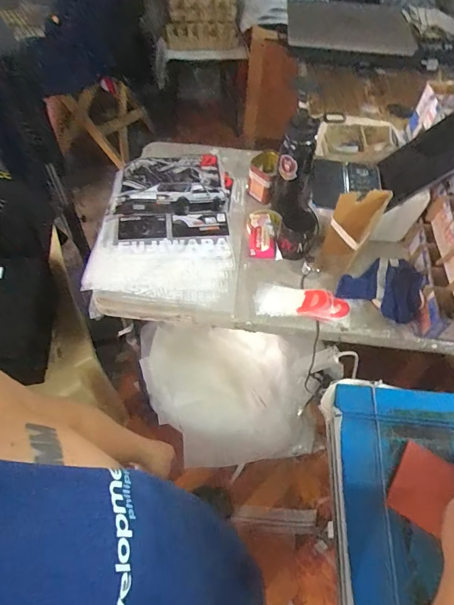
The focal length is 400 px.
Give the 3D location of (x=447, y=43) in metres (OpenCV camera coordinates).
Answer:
(0.901, -1.059, 1.639)

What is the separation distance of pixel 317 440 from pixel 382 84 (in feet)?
4.805

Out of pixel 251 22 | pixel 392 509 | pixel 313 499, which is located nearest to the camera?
pixel 392 509

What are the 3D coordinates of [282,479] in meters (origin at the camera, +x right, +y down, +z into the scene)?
(0.201, 0.640, 1.453)

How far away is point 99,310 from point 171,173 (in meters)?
0.492

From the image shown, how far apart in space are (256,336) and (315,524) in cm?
66.4

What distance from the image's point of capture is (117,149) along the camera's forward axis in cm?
246.1

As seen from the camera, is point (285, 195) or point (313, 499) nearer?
point (285, 195)

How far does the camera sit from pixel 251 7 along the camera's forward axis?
2.405m

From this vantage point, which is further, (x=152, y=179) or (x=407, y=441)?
(x=152, y=179)

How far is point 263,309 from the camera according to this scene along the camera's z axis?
0.889 meters

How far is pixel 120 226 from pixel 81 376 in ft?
1.592

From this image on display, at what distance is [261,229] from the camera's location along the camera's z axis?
102.1 cm

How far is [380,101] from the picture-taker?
1.713m

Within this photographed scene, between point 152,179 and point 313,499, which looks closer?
point 152,179

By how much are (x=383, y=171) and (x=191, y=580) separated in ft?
3.367

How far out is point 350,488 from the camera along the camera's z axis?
1.724 feet

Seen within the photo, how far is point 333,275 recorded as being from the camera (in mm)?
1015

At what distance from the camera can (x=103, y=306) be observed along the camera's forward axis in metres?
0.888

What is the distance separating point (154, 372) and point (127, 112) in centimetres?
177.9

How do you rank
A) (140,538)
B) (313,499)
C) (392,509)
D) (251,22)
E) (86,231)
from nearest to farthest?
(140,538) → (392,509) → (313,499) → (86,231) → (251,22)

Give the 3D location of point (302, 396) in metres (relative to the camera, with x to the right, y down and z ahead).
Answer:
(0.216, 0.270, 1.149)

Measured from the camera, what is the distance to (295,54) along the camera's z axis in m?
1.668
